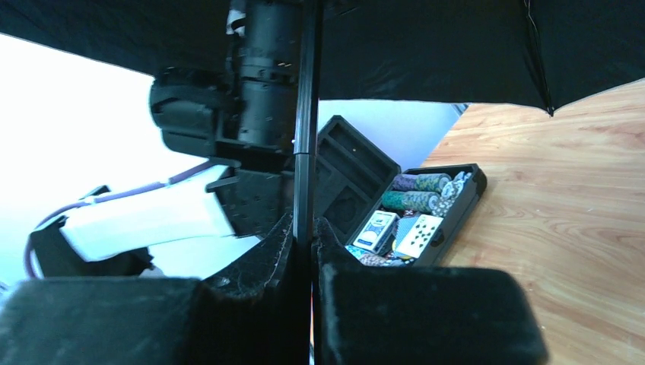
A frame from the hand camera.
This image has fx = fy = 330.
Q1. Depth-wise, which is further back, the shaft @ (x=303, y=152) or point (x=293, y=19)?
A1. Point (x=293, y=19)

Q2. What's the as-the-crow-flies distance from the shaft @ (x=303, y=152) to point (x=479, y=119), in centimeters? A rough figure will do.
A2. Roughly 80 cm

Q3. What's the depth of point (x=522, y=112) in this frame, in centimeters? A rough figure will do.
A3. Roughly 68 cm

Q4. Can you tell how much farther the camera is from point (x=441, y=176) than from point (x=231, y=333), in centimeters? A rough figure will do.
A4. Roughly 58 cm

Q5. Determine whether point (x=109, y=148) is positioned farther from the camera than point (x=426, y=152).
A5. No

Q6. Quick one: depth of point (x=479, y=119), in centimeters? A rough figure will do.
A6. Roughly 79 cm

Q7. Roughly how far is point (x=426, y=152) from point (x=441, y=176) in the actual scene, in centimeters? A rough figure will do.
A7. Roughly 27 cm

